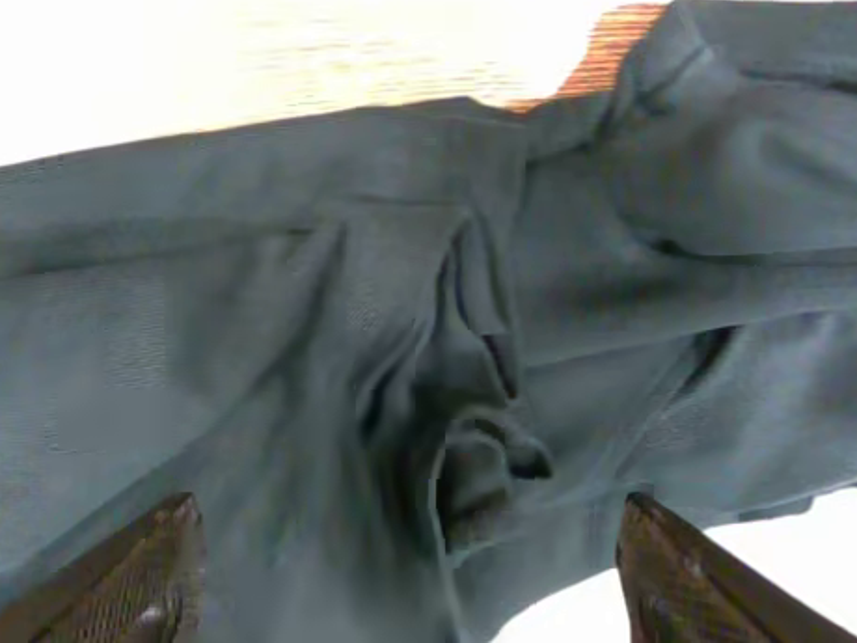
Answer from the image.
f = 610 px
Query: Along the direction of approach, how far does the black cloth at pixel (412,325) lie ahead of the tips?
Options: 0.082 m | 0.128 m
Result: 0.082 m
